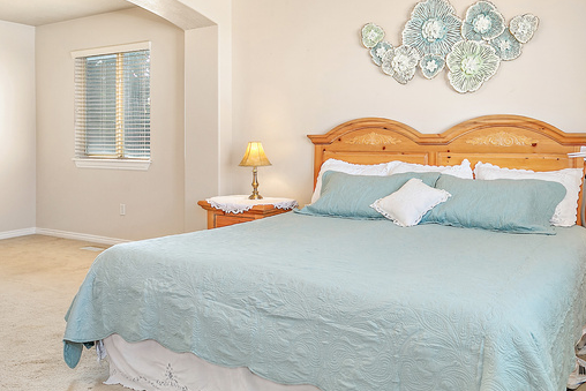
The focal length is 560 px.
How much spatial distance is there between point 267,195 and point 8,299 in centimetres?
206

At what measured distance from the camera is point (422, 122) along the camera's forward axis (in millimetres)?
4031

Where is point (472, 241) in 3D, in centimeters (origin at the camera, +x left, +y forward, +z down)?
(-88, 274, 22)

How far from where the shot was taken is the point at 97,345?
2.82 m

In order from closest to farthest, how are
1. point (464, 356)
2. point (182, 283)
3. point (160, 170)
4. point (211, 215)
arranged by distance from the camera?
point (464, 356)
point (182, 283)
point (211, 215)
point (160, 170)

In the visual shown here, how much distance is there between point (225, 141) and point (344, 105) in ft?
3.92

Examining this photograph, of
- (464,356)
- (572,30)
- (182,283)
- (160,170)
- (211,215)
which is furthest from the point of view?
(160,170)

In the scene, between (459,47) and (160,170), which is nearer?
(459,47)

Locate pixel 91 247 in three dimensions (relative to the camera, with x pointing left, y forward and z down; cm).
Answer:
(207, 604, 52)

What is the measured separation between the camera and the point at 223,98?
4955 mm

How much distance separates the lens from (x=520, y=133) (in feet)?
11.9

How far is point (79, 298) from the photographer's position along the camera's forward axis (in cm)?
270

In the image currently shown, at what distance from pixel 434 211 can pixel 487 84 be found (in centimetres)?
109

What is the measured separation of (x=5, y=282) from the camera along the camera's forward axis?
4643 millimetres

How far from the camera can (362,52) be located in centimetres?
427

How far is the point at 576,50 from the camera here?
343 centimetres

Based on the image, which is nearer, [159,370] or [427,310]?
[427,310]

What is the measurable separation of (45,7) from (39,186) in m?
2.17

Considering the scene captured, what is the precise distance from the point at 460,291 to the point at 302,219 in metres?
1.75

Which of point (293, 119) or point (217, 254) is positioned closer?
point (217, 254)

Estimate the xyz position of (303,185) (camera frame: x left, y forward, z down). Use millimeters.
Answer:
(-100, 4684, -95)

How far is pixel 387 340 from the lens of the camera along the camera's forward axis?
1.87 metres

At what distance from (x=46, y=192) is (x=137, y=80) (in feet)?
6.19
